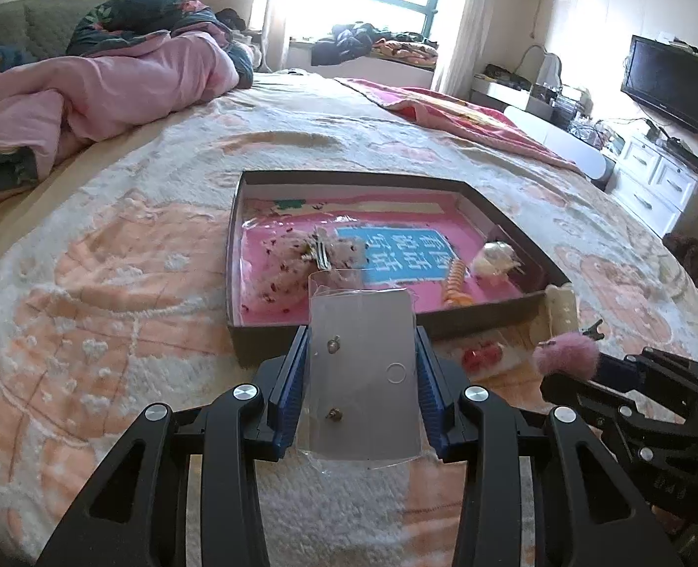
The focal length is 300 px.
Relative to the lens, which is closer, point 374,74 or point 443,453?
point 443,453

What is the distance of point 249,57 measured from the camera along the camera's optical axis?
37.03 inches

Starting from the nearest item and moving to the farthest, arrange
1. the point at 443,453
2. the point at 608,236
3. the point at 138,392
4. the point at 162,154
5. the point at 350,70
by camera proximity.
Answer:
the point at 443,453 < the point at 138,392 < the point at 162,154 < the point at 608,236 < the point at 350,70

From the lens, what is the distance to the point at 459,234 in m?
0.346

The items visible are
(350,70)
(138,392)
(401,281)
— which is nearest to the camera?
(138,392)

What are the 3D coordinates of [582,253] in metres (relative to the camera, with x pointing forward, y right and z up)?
(0.382, 0.372, 0.042)

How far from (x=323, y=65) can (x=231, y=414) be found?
2.858m

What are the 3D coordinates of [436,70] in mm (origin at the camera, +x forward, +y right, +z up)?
(2271, 816, 1996)

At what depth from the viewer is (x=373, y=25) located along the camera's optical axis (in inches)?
83.43

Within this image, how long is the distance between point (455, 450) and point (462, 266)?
22.5cm

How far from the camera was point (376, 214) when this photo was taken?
0.347 m

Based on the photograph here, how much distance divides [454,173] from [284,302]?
45.1 centimetres

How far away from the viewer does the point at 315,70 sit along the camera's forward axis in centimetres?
218.8

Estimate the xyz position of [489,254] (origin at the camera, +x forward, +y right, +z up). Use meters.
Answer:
(0.265, 0.133, 0.026)

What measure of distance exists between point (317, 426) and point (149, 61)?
2.614 feet

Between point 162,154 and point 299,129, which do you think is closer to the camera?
point 162,154

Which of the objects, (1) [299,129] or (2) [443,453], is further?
(1) [299,129]

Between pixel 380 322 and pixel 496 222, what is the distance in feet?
0.987

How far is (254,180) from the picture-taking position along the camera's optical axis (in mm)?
320

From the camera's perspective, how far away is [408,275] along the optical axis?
0.269 meters

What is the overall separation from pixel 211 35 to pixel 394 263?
1.063 m

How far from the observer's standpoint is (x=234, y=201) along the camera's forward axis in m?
0.256

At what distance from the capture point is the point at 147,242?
254 mm
